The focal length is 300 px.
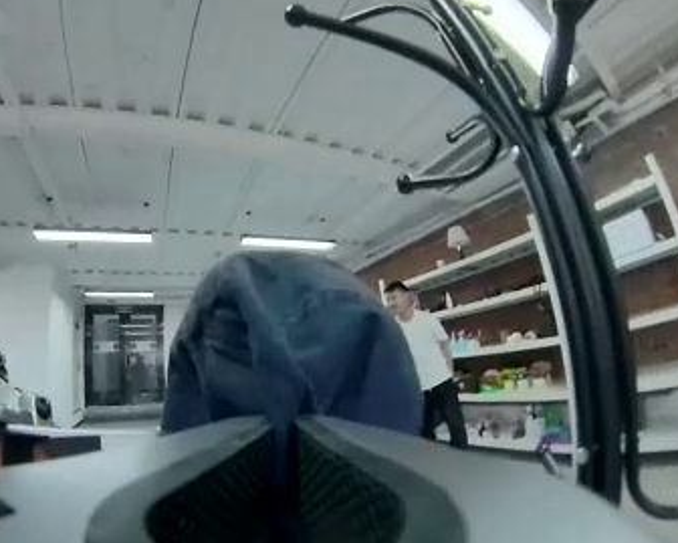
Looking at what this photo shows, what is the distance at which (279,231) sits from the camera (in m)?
4.20

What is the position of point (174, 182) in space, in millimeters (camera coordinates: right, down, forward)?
(-1568, -867, 2601)

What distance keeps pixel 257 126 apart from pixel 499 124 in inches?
89.54

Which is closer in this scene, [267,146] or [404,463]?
[404,463]

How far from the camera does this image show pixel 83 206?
2539 millimetres

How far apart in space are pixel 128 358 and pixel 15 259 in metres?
2.49

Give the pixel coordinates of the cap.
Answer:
(281,340)

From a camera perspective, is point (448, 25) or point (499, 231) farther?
point (499, 231)

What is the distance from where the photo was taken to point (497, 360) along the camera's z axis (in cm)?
293.5

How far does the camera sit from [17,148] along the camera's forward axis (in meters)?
1.52

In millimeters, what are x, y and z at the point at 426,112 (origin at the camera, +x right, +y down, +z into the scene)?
(748, -1292, 2334)

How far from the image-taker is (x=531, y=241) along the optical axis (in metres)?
2.46

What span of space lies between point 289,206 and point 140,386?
13.408 ft

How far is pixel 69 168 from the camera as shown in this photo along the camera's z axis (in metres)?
1.96

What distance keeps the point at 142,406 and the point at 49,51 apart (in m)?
5.32

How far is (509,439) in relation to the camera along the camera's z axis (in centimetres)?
241.8

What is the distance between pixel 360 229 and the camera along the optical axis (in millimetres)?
4517

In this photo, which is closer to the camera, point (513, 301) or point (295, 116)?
point (295, 116)
